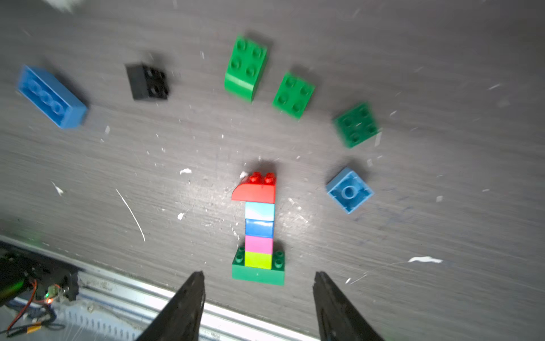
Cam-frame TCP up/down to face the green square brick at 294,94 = up
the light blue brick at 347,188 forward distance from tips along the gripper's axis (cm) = 11.3
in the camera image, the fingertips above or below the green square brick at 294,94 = below
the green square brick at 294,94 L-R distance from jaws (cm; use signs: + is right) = +2.8
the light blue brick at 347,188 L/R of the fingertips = right
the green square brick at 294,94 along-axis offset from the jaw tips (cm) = 13.4
